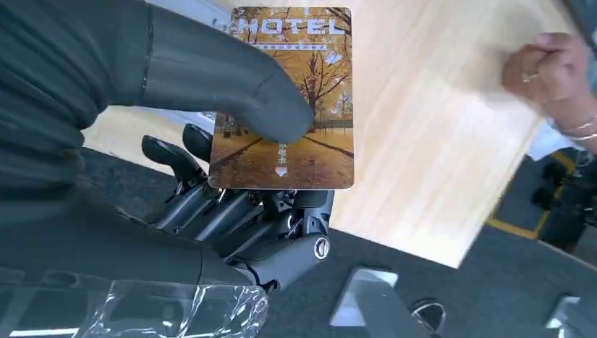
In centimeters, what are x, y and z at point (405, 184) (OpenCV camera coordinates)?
(12.8, 1.8, 37.3)

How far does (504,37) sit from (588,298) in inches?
146.07

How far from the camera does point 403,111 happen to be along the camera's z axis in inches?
13.34

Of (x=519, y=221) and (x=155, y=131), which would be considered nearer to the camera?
(x=155, y=131)

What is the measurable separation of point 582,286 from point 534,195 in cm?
153.8

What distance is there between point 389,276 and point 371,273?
0.130 metres

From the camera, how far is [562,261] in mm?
2385

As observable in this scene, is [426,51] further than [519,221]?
No

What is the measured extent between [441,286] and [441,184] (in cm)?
169.9

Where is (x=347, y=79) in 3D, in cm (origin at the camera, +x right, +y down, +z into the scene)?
(2.0, -3.6, 12.5)

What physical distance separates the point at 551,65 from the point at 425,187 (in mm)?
180

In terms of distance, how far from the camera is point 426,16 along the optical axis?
31.3 centimetres

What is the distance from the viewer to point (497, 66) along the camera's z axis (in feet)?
1.231

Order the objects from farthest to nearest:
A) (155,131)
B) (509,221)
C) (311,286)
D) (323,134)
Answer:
(509,221) > (311,286) > (155,131) > (323,134)

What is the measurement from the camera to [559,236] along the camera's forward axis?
2204mm

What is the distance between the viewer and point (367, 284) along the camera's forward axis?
149.0cm

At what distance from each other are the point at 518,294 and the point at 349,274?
5.367ft

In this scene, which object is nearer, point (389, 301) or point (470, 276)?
point (389, 301)

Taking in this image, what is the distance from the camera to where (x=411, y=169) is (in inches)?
14.53

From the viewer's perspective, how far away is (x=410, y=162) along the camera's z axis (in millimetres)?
365

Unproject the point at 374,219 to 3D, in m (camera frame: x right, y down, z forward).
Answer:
(0.090, 0.060, 0.370)

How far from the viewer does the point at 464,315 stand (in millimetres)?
2023

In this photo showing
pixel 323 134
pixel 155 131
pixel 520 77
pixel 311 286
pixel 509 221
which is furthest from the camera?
pixel 509 221
